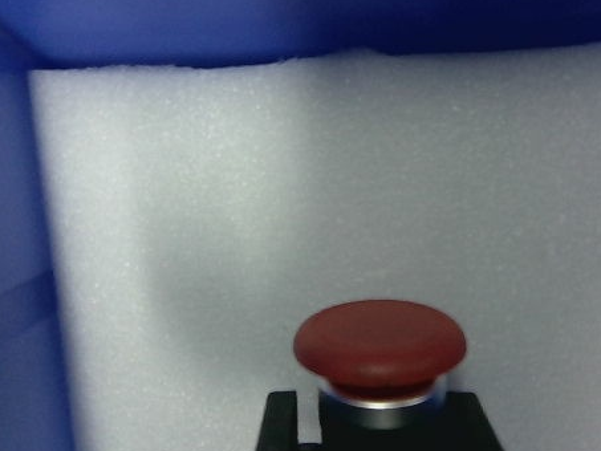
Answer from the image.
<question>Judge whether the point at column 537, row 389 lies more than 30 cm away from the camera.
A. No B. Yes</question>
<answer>A. No</answer>
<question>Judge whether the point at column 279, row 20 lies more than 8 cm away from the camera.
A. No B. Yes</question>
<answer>B. Yes</answer>
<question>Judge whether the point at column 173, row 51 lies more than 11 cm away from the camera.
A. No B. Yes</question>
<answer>B. Yes</answer>
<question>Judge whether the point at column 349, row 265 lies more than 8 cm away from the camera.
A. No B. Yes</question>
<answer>B. Yes</answer>
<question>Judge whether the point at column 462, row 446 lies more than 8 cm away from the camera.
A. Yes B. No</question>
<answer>A. Yes</answer>
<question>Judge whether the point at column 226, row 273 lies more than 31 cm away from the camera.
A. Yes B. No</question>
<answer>B. No</answer>
